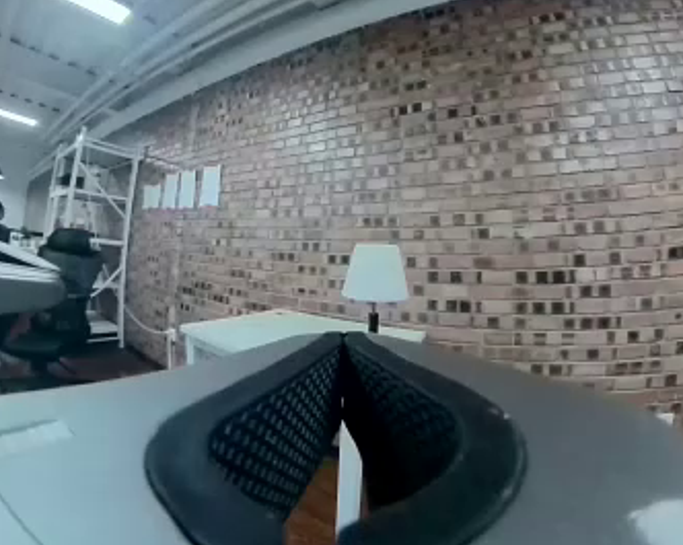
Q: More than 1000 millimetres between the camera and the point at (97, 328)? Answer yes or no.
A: Yes
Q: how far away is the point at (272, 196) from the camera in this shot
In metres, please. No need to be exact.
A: 1.75 metres from the camera.
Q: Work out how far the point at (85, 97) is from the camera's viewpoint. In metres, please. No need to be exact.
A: It's roughly 2.54 metres from the lens.
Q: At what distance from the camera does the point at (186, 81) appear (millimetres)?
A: Close to 2282 millimetres.
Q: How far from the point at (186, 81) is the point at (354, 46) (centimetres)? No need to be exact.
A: The distance is about 180 centimetres.
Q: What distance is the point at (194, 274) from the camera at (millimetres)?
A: 2135 millimetres from the camera.
